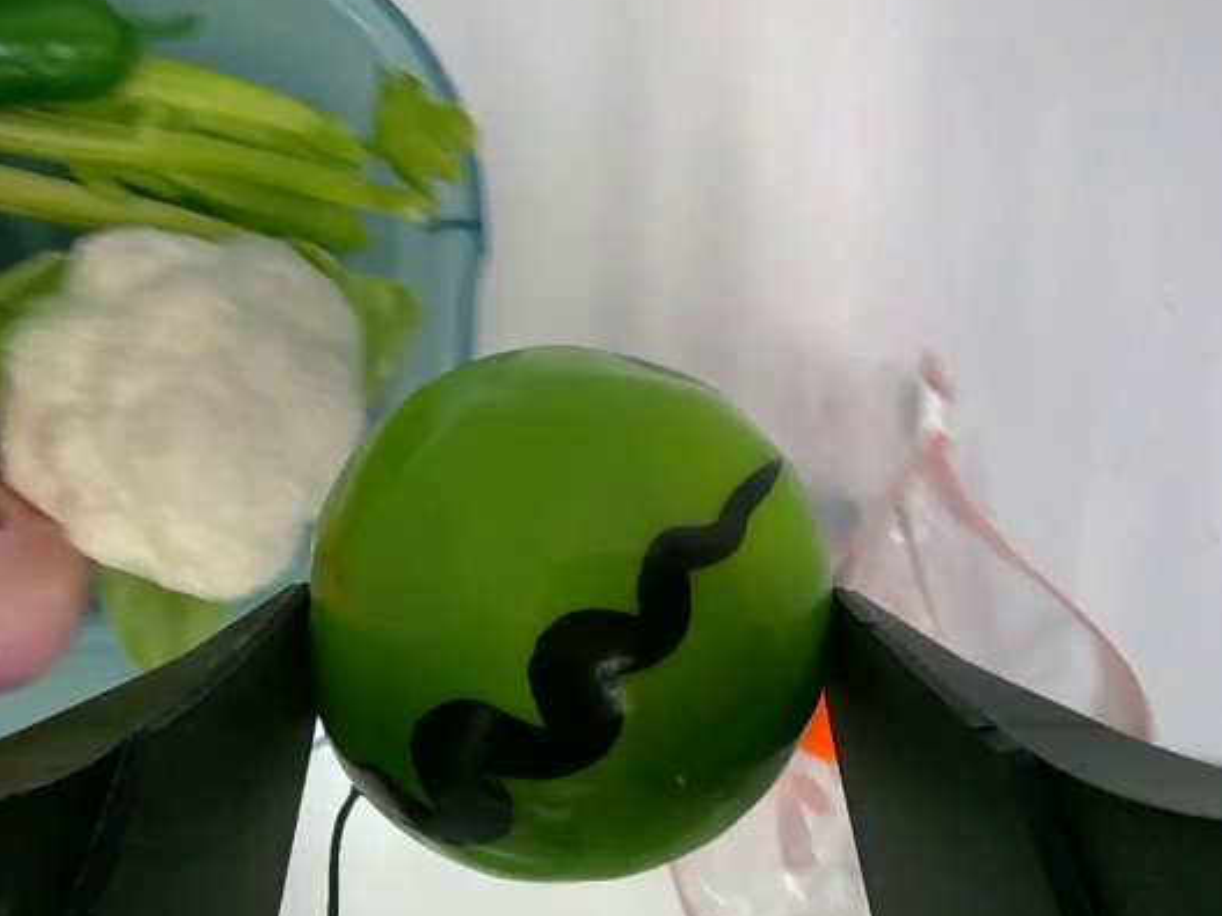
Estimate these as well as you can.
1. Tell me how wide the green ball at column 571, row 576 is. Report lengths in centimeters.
7.5
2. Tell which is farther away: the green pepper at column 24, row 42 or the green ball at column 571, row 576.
green pepper
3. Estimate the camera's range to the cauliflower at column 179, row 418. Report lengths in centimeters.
25.1
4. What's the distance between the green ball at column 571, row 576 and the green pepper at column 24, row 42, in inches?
9.8
